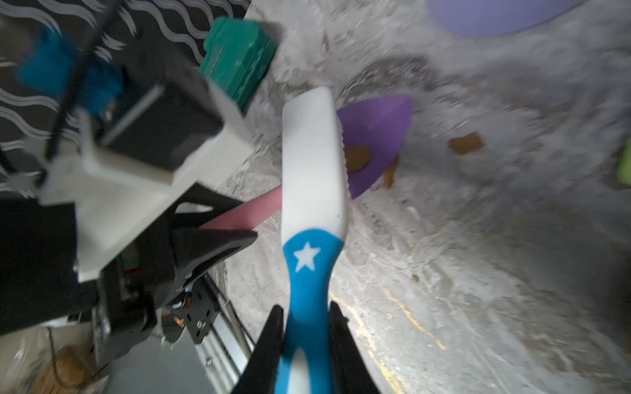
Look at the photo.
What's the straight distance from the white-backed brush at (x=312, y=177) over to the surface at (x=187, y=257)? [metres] 0.081 m
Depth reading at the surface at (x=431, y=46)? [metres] 0.256 m
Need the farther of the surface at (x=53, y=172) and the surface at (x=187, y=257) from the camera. the surface at (x=187, y=257)
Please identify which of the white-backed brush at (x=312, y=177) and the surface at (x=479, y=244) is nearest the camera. the white-backed brush at (x=312, y=177)
